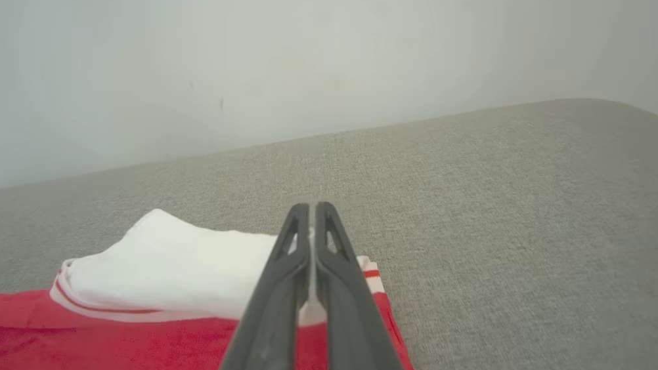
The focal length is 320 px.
### What's the camera depth reading for point x=528, y=235?
A) 63 cm B) 20 cm C) 29 cm D) 43 cm
B)

### I'd like the distance from the camera to point x=387, y=215.
A) 12 cm B) 22 cm
B)

### How far is point x=595, y=143 from me, looking through this camera?
A) 42 cm B) 27 cm
B)

### Work out which of point x=477, y=185 and point x=255, y=60 is closer to the camera.
A) point x=477, y=185 B) point x=255, y=60
A)

### Which is closer to the camera if you compare point x=647, y=88 and point x=245, y=220?
A) point x=245, y=220 B) point x=647, y=88
A)

